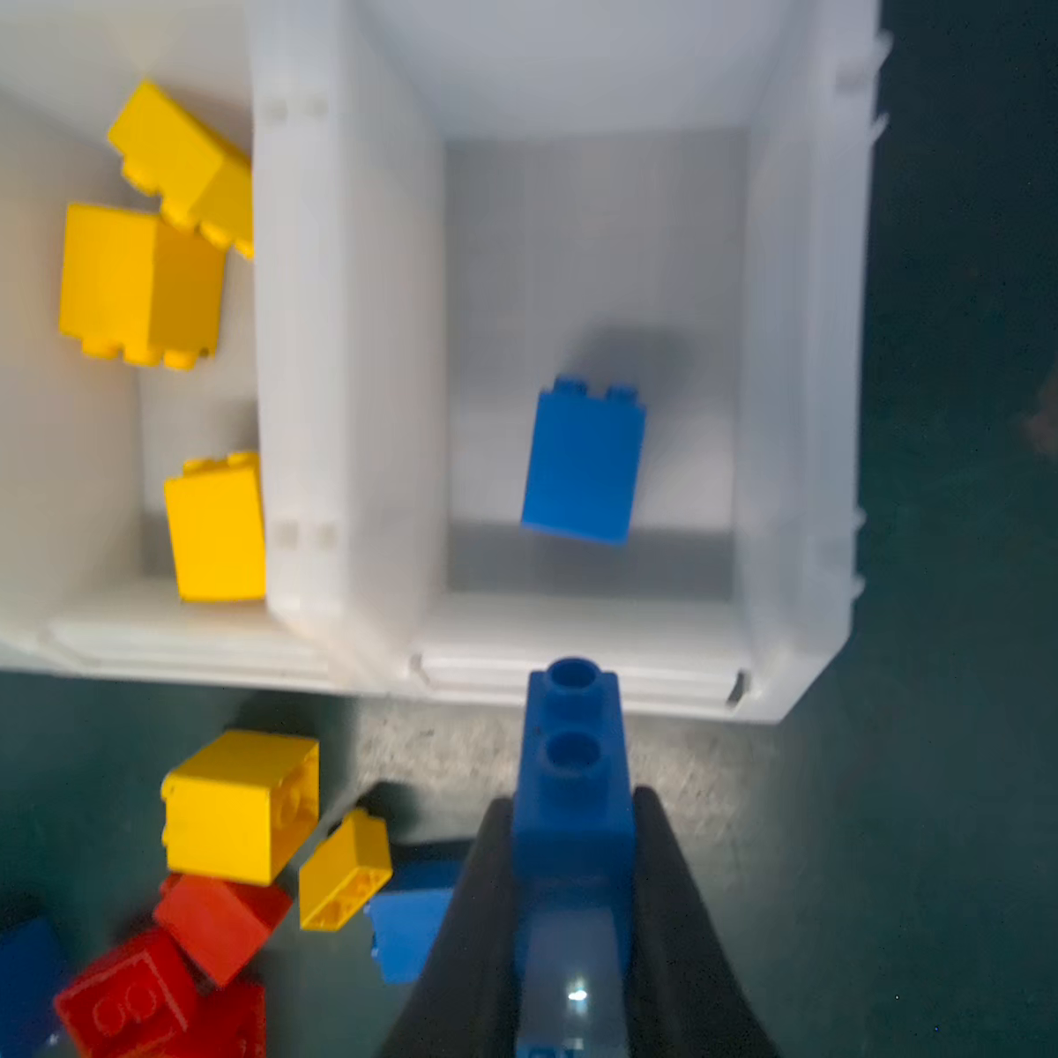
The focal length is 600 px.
Could a parallel gripper set to 2 centimetres close around the blue brick near <585, 443>? (yes/no)
=> no
Depth to the blue brick near <585, 443>, please. [cm] Write numbers in words.
=> seventeen centimetres
